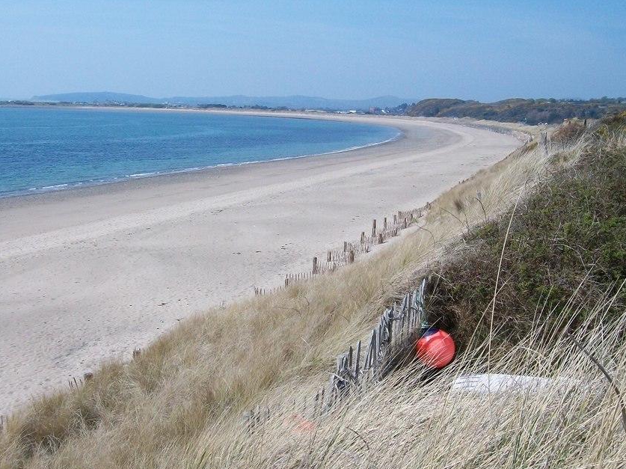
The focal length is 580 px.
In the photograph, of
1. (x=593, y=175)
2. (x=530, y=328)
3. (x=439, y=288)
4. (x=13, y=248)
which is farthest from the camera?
(x=13, y=248)

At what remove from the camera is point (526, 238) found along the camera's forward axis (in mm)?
5481

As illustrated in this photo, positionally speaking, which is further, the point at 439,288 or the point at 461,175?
the point at 461,175

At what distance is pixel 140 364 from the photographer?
6467 mm

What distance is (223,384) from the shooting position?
5094 mm

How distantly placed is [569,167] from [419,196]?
566 inches

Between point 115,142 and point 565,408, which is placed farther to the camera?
point 115,142

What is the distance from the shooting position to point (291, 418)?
3.55m

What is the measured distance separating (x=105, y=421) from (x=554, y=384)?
13.1ft

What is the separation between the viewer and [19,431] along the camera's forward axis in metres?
5.13

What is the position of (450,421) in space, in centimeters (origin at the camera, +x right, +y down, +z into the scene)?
(67, 92, 290)

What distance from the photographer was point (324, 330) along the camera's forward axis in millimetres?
6236

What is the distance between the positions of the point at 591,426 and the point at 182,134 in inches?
2875

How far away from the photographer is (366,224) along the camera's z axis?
16.8 m

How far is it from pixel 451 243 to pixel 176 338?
3487 millimetres

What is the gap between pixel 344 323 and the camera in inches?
238

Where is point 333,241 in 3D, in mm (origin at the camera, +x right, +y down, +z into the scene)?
(518, 185, 14564)

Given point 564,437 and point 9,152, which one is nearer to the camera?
point 564,437

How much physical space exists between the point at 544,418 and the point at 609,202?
13.4 feet

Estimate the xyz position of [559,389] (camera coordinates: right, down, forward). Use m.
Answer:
(1.21, 0.76, 2.90)

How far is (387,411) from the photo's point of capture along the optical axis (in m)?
3.21

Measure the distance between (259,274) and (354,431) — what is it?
28.9ft

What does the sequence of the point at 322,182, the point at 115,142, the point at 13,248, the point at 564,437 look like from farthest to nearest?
the point at 115,142 → the point at 322,182 → the point at 13,248 → the point at 564,437
